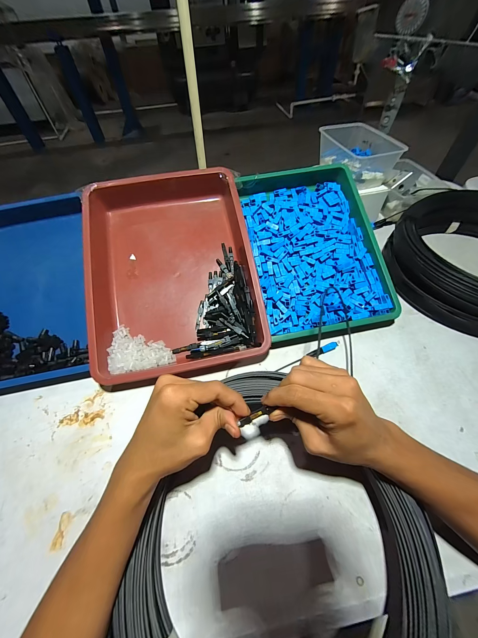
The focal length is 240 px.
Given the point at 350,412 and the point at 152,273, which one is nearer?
the point at 350,412

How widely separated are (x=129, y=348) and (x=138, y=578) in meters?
0.27

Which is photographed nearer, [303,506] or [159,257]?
[303,506]

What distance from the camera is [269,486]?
0.29m

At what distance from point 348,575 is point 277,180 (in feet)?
1.89

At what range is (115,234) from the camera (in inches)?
17.68

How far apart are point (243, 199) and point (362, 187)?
0.889 feet

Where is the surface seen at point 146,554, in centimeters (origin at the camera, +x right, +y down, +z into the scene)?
(-8.8, 22.2, 23.0)

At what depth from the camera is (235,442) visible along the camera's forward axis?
324 mm

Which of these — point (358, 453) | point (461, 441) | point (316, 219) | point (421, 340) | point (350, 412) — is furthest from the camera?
point (316, 219)

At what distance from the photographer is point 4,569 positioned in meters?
0.26

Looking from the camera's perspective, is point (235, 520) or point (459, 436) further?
point (459, 436)

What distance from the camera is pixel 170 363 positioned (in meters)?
0.39

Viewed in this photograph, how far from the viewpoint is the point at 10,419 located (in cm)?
35.2

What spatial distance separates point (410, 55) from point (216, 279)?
1.973ft

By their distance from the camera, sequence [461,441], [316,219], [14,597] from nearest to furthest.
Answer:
[14,597] < [461,441] < [316,219]

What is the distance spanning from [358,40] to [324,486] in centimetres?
77.0

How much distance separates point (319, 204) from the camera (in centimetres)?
47.0

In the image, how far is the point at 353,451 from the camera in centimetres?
21.5

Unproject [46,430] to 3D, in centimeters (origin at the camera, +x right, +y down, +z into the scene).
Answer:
(-27.1, 15.7, 34.1)

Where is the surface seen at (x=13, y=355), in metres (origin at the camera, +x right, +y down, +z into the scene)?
(-0.366, 0.060, 0.394)

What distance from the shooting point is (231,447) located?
32.1 cm

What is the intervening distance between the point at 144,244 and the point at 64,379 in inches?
10.49
